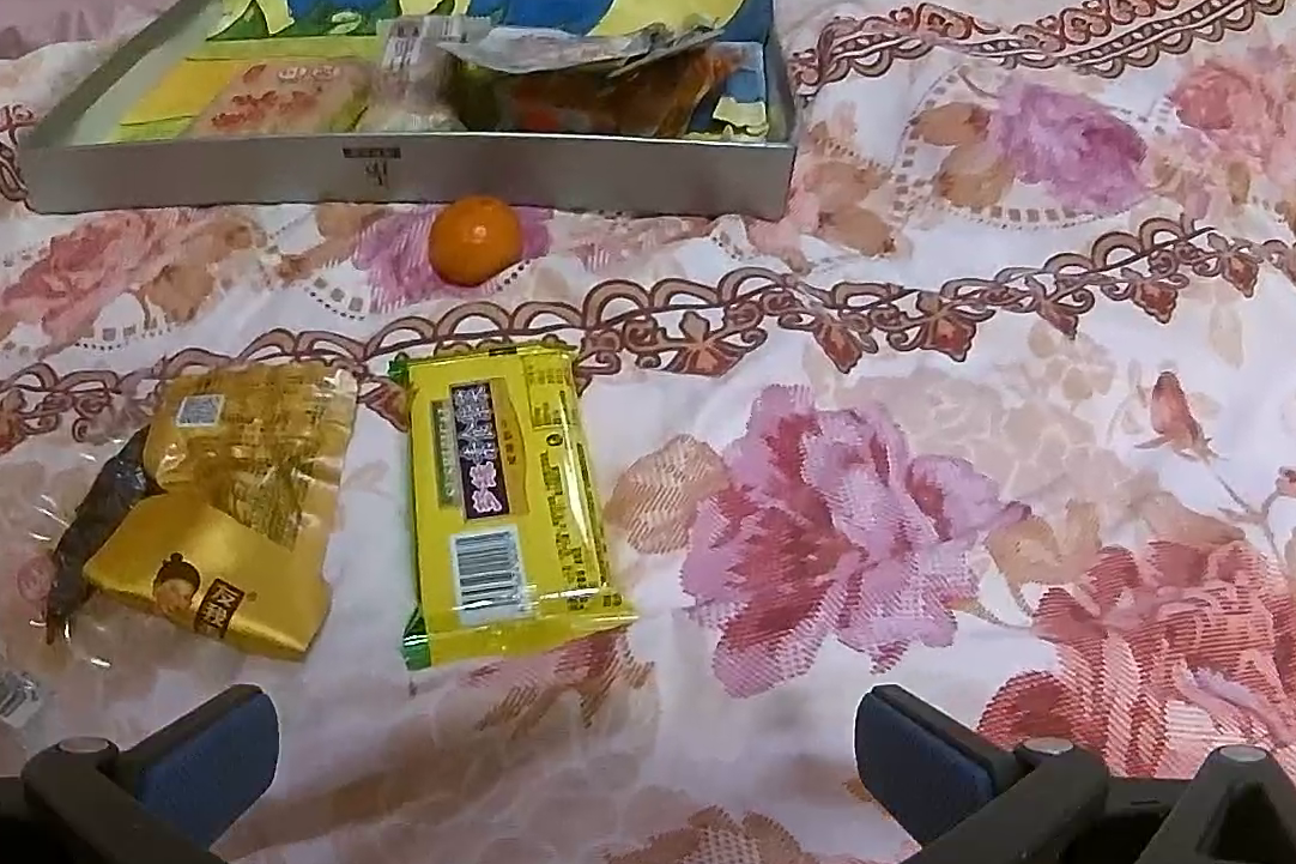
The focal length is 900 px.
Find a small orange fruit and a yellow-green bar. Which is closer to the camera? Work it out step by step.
Small orange fruit: pixel (479, 240), depth ≈ 30.8 cm
Yellow-green bar: pixel (509, 509), depth ≈ 23.4 cm
Depths: 23.4 < 30.8
Closer: yellow-green bar
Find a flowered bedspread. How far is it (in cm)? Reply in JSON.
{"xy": [976, 420], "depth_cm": 26.4}
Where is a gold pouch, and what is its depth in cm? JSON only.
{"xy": [234, 521], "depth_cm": 21.5}
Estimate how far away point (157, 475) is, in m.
0.236
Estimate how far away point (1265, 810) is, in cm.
6.4
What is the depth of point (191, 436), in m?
0.247
